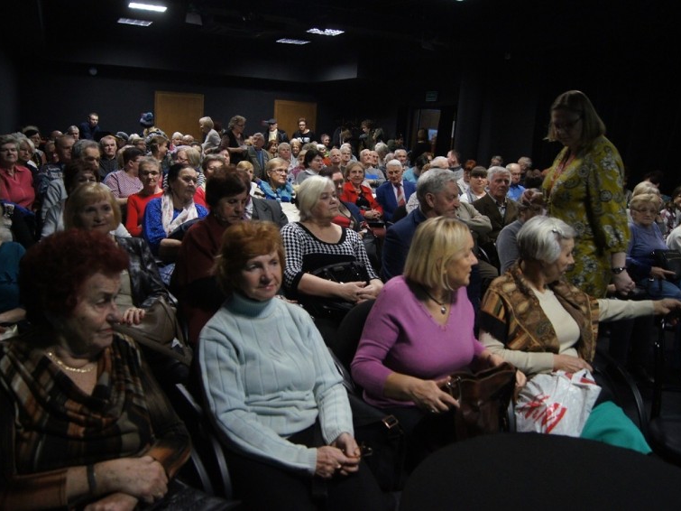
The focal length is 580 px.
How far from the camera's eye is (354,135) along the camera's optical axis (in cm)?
1398

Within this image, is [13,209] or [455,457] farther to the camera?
[13,209]

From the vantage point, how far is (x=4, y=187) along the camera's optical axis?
4.72 metres

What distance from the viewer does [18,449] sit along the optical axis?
54.0 inches

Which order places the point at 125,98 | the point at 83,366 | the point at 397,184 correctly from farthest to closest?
the point at 125,98, the point at 397,184, the point at 83,366

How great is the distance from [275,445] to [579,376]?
46.7 inches

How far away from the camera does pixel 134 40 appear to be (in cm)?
1462

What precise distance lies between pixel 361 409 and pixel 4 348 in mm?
1104

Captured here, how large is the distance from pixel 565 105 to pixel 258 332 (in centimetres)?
196

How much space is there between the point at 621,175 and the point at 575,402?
4.42 ft

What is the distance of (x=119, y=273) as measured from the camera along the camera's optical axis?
1.57 meters

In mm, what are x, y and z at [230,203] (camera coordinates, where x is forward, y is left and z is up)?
(2918, 557, 263)

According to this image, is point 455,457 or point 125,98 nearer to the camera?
point 455,457

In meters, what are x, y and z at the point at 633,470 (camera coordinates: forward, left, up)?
(1.61, -0.81, -0.60)

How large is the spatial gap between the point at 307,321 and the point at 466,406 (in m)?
0.61

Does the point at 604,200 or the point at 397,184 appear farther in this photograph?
the point at 397,184

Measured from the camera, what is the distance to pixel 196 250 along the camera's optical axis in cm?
276

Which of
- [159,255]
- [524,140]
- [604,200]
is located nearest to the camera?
[604,200]

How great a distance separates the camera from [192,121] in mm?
16314

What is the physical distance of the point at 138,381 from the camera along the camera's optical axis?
162cm

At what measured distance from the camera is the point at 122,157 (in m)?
5.69

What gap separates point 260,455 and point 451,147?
1275cm

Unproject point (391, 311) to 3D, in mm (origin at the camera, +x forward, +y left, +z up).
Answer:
(2105, -187, -202)
